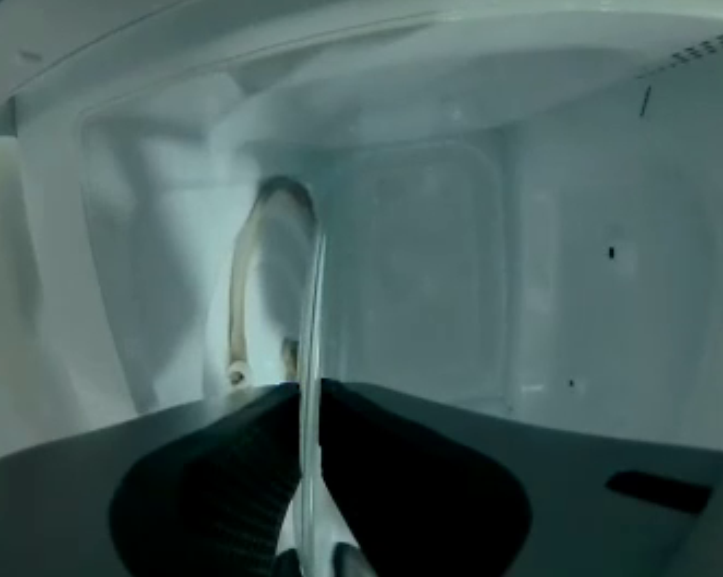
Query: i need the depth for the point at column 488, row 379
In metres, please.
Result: Approx. 0.317 m
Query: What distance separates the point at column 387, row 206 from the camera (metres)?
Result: Approx. 0.263 m
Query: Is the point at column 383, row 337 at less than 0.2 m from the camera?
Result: No
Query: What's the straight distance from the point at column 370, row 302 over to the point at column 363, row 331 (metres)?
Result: Approx. 0.027 m
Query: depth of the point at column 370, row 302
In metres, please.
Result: Approx. 0.291 m
